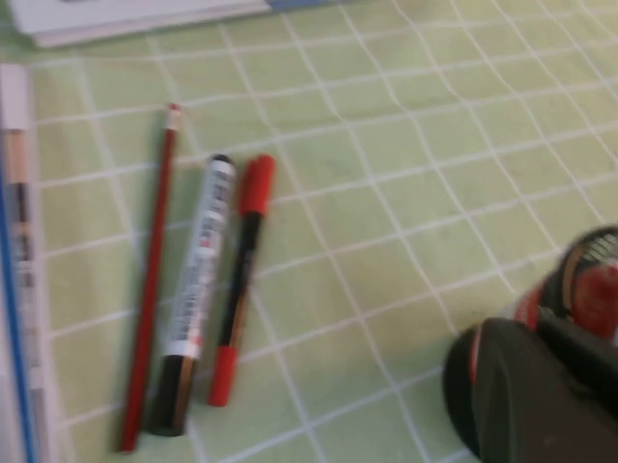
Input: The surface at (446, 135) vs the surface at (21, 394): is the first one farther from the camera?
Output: yes
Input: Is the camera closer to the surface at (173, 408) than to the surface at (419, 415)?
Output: yes
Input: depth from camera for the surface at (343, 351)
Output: Somewhere near 286 mm.
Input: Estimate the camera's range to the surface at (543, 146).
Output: Around 402 mm.
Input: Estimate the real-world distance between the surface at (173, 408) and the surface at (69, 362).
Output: My estimate is 51 mm.
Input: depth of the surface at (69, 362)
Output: Its depth is about 253 mm.
